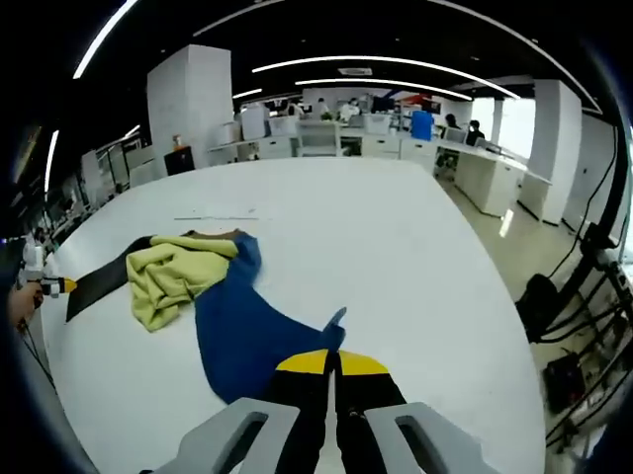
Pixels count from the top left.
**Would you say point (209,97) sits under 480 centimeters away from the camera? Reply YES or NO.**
YES.

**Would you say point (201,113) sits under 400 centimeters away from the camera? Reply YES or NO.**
YES.

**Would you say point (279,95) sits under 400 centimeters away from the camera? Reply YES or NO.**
NO.

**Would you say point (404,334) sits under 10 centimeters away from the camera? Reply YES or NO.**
NO.

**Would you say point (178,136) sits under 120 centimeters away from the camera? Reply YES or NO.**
NO.

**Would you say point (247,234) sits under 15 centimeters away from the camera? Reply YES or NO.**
NO.

